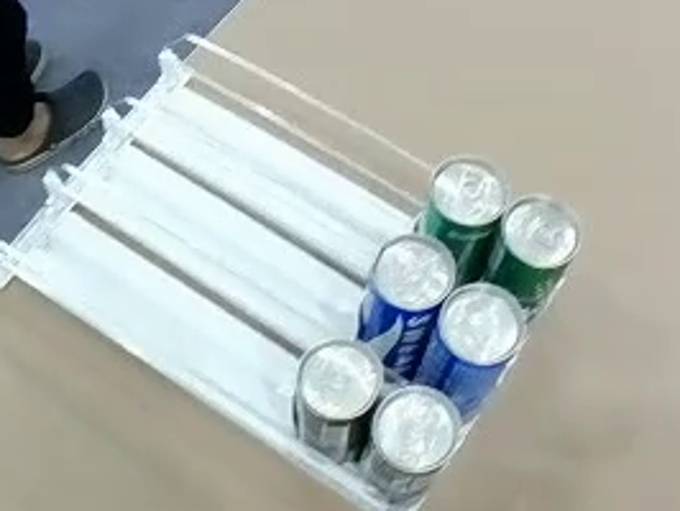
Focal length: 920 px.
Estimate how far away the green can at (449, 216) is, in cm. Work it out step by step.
Actual size ≈ 4.7 cm
Edge pixels: (425, 209), (496, 231)
Size in the image = √((496 − 425)² + (231 − 209)²) = 74 px
Distance = focal length × actual size / size in the image = 920 × 4.7 / 74 = 58.4 cm
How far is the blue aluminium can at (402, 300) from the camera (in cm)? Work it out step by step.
Actual size ≈ 4.3 cm
Edge pixels: (369, 286), (435, 315)
Size in the image = √((435 − 369)² + (315 − 286)²) = 72 px
Distance = focal length × actual size / size in the image = 920 × 4.3 / 72 = 54.9 cm
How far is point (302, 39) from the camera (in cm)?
78.5
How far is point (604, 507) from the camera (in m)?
0.63
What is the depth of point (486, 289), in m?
0.54
